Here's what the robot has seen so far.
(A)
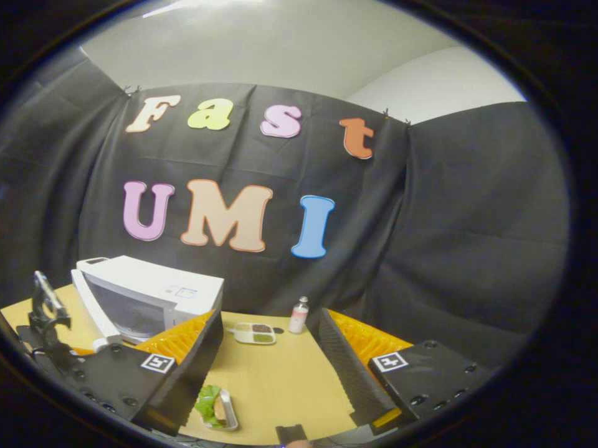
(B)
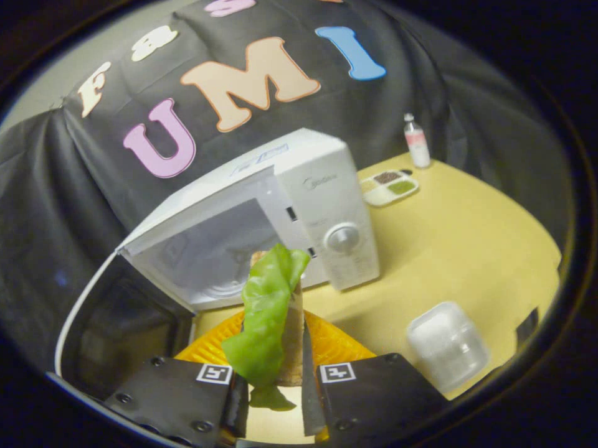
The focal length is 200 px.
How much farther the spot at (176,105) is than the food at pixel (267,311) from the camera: 36.7 cm.
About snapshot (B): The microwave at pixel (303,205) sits 23.1 cm from the camera.
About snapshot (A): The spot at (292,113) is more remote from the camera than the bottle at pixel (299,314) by 12.4 cm.
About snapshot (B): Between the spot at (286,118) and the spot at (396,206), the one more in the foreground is the spot at (396,206).
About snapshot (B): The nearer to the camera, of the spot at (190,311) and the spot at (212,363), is the spot at (212,363).
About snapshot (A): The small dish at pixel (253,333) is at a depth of 67.1 cm.
